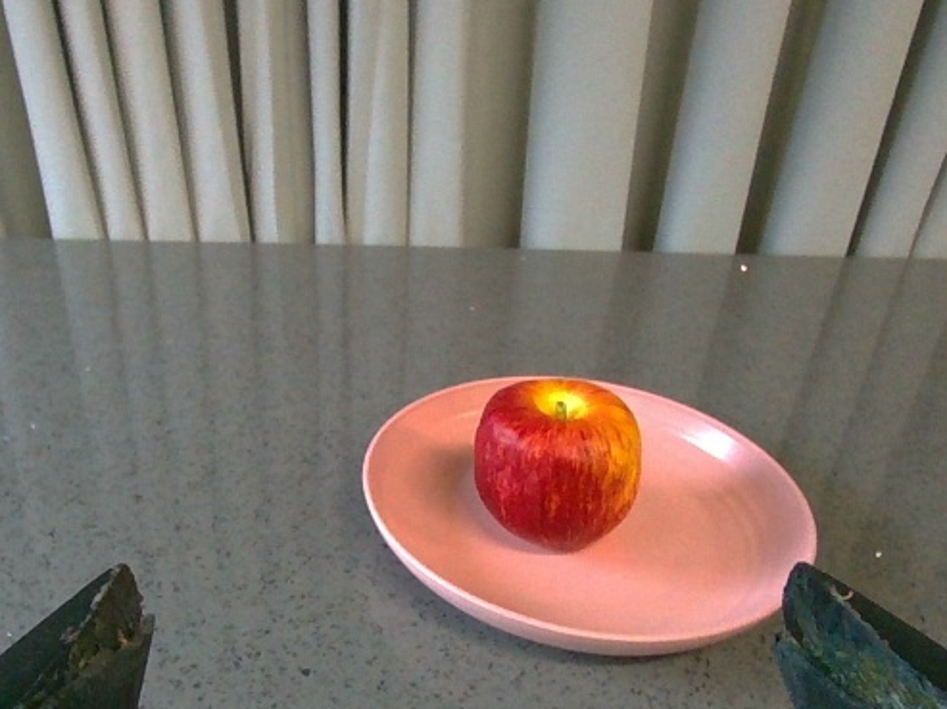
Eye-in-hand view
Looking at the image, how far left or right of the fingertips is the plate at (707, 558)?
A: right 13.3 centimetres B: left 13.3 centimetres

A

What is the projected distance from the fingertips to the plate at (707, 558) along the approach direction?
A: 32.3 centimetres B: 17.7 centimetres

B

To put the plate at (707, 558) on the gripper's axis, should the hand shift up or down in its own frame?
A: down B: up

A

